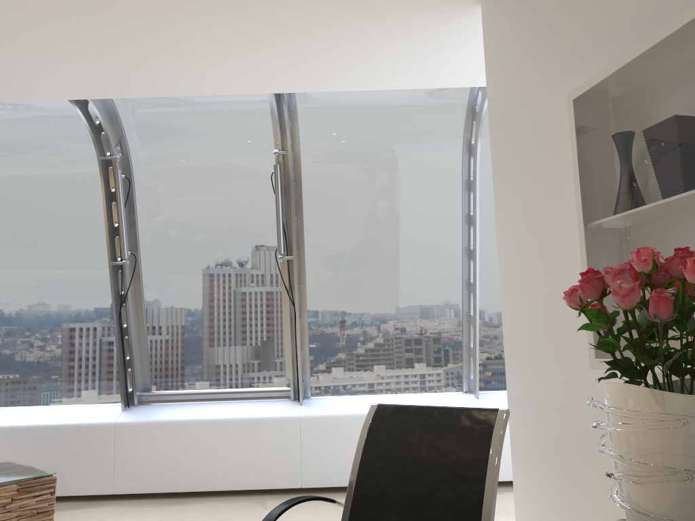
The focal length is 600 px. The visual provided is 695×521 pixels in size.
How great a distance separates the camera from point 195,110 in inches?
193

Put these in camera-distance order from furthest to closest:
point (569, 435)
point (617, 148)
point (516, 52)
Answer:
point (516, 52) > point (569, 435) > point (617, 148)

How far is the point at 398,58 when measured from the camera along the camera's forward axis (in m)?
3.60

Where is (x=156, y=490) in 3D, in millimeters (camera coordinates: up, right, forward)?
(-1888, -1565, 4932)

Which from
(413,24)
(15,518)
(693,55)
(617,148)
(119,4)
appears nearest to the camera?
(693,55)

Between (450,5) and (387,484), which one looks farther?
(450,5)

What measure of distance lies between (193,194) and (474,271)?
2.52 meters

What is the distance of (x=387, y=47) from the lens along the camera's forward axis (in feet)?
11.4

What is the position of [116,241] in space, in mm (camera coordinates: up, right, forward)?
(164, -2025, 5274)

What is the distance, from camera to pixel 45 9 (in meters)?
2.97

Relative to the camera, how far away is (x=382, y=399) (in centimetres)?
528

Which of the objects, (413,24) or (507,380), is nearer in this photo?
(507,380)

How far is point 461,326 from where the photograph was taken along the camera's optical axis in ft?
17.9

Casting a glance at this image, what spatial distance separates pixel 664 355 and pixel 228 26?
2.75 meters

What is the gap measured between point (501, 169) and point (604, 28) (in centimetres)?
85

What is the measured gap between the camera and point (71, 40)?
3273 millimetres

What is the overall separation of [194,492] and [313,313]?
6.01 ft

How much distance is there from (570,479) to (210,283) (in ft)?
12.3

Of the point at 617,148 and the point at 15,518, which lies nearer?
the point at 617,148

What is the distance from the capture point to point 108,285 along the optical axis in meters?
5.37

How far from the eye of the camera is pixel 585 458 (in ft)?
7.30

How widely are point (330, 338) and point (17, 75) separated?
3.17 meters

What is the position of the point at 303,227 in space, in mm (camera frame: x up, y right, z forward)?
(289, -385, 5287)
